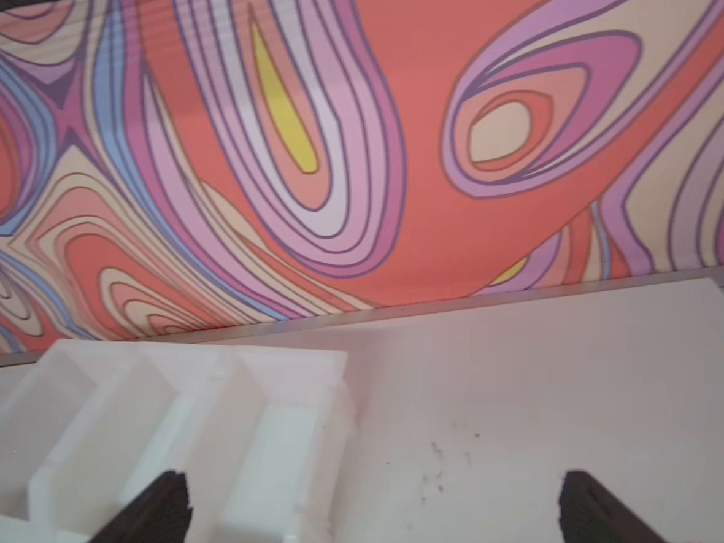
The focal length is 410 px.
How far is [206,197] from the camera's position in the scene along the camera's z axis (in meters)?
0.467

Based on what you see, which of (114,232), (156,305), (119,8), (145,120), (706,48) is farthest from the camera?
(156,305)

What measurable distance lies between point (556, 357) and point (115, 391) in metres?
0.443

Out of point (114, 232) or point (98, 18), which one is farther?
point (114, 232)

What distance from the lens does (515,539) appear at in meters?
0.316

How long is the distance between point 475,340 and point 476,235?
10.9 centimetres

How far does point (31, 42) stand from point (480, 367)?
0.521 meters

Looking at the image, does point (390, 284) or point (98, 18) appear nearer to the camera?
point (98, 18)

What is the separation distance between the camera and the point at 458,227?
46.0cm

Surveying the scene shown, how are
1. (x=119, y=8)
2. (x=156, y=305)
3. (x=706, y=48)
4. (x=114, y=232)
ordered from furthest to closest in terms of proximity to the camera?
(x=156, y=305) → (x=114, y=232) → (x=119, y=8) → (x=706, y=48)

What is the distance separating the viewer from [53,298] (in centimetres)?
58.5

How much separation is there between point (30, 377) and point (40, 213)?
177 millimetres

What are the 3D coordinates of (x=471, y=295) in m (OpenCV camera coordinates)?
(0.138, 0.028, 0.516)

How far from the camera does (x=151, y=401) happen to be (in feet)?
1.507

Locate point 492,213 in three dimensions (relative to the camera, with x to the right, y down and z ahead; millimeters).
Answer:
(143, -60, 445)

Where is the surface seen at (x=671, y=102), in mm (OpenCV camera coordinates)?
(276, -141, 357)

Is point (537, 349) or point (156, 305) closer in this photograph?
point (537, 349)

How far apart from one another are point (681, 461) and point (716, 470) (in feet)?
0.071

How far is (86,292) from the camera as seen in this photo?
22.57 inches

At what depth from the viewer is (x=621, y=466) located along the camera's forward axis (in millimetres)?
333

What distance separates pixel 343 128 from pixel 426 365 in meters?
0.246

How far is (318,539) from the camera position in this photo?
1.023 ft

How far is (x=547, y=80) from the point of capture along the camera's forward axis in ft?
1.177
